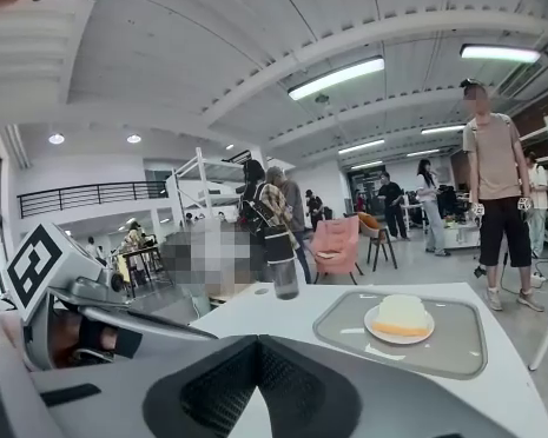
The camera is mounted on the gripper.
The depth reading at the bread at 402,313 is thirty centimetres.
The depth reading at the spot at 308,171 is five hundred sixty-seven centimetres.
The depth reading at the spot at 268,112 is three hundred twelve centimetres.
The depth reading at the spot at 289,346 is eight centimetres.
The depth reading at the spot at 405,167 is five hundred eight centimetres.
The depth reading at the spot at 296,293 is fifty-seven centimetres.
